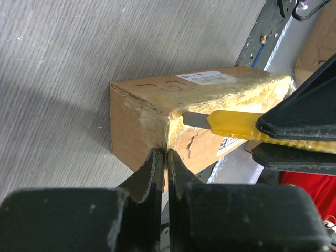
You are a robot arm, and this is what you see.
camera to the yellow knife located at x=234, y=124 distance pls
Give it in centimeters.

It's about 11.4cm away.

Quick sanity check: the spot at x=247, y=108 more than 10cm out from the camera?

yes

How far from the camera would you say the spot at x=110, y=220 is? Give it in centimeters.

Depth: 3.1cm.

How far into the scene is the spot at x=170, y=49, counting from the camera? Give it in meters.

Depth: 0.204m.

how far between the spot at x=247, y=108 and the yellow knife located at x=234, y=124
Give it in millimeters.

Straight line: 86mm.

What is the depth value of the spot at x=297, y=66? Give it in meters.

Its depth is about 0.519m.

